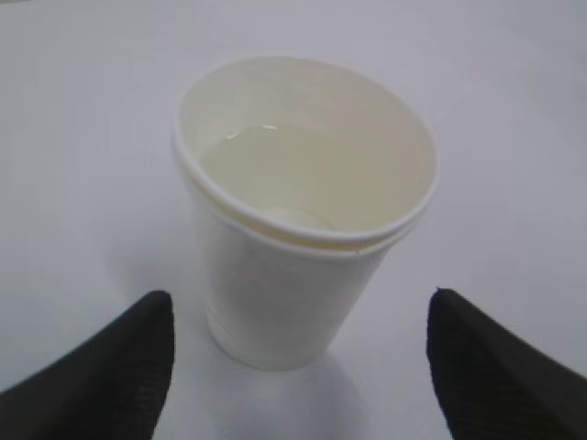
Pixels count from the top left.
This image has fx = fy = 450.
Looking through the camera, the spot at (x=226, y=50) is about 12.6 in away.
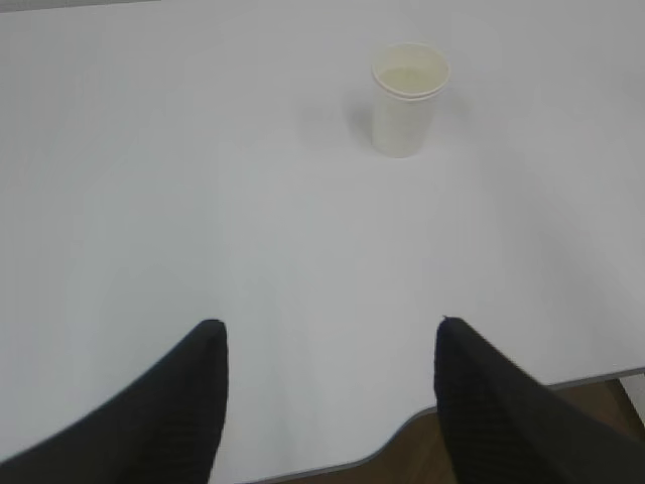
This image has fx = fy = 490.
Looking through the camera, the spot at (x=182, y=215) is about 17.6 in away.
